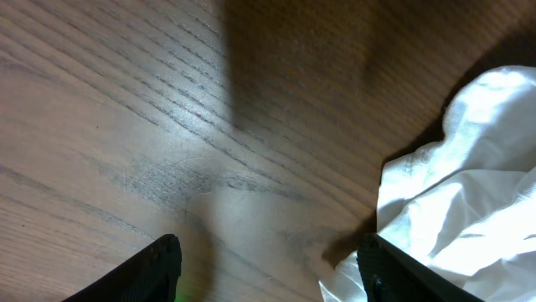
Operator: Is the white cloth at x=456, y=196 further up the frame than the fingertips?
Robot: Yes
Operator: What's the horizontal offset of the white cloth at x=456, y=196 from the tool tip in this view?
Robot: Right by 10.4 cm
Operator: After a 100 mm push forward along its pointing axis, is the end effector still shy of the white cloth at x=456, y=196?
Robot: No
